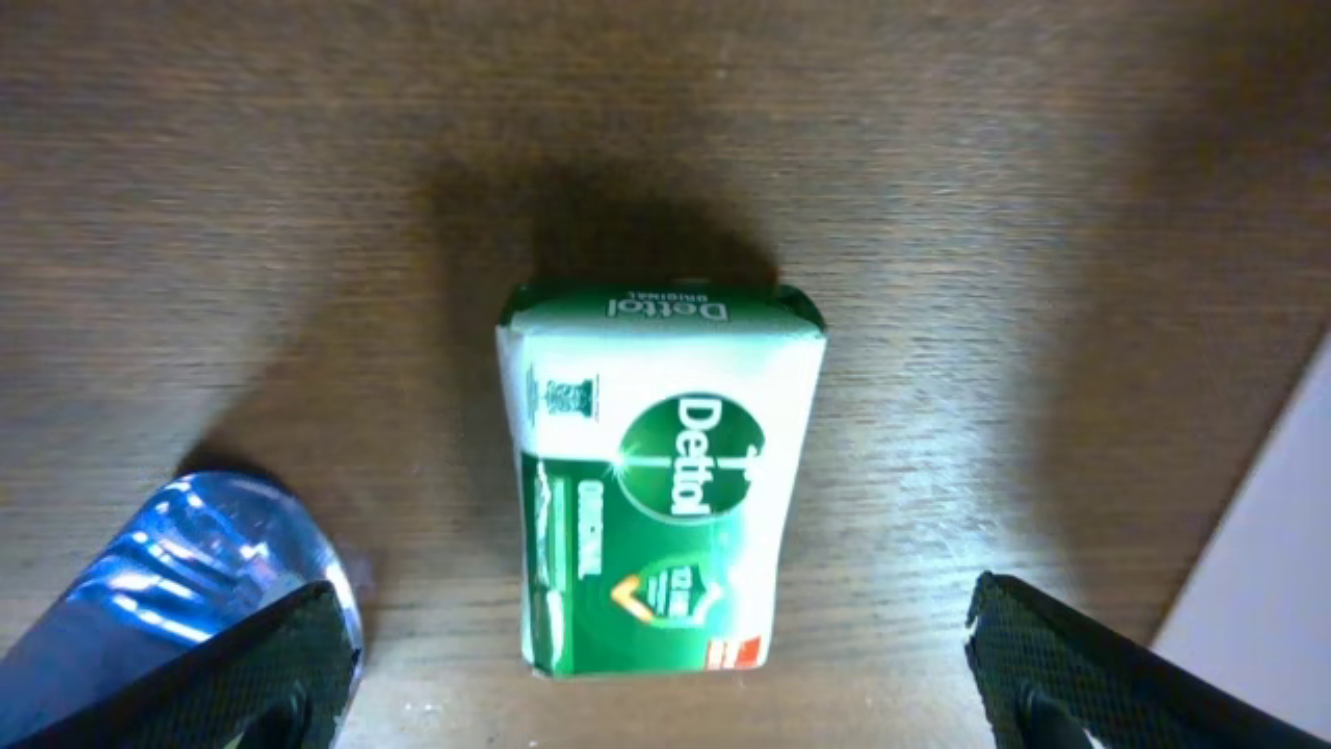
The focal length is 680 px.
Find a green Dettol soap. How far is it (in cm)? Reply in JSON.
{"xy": [658, 373], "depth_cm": 11.5}
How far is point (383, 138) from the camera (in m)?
0.122
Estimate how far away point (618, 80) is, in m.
0.119
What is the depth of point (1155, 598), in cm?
18.4
